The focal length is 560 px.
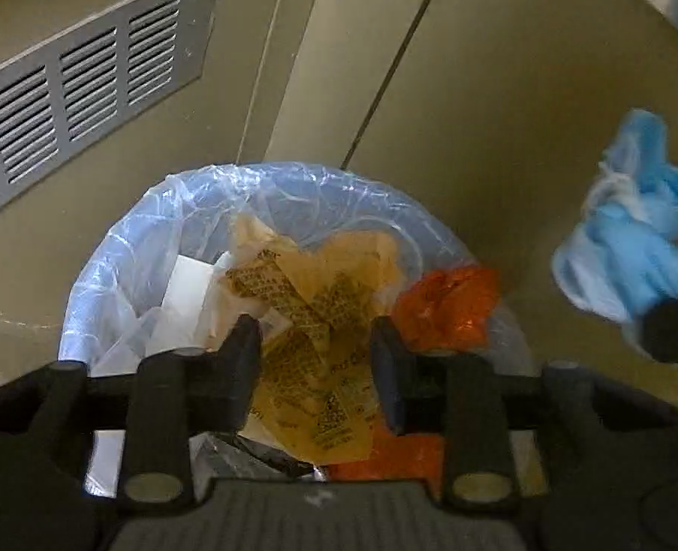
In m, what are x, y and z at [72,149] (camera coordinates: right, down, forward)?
(-0.133, -0.060, 0.250)

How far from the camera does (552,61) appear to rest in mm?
273

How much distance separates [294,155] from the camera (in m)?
0.476

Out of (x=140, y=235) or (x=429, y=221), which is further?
(x=429, y=221)

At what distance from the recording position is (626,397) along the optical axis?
86 millimetres

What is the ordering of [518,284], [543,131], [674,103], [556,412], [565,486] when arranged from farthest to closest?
[518,284], [543,131], [674,103], [556,412], [565,486]

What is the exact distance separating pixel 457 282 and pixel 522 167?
0.296 ft

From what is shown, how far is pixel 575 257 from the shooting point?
6.03 inches

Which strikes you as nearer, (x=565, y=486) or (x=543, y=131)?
(x=565, y=486)

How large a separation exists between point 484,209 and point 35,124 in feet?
0.952

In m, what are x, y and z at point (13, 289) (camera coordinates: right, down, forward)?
(-0.193, 0.014, 0.294)

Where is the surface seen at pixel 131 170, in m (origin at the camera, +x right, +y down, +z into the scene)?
(-0.124, -0.061, 0.314)

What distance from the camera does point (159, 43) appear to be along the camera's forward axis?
245 millimetres

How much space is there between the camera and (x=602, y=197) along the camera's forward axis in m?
0.162

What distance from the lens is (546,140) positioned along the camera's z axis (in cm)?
31.1

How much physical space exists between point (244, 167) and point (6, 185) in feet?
0.432

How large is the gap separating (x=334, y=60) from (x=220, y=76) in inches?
3.67

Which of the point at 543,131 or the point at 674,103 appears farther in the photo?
the point at 543,131

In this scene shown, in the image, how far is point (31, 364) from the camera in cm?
38.0

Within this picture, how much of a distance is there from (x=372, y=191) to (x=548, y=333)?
0.194 m

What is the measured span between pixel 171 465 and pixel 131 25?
21.3 cm

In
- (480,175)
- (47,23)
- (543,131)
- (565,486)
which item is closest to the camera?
(565,486)

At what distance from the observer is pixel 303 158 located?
0.470 meters
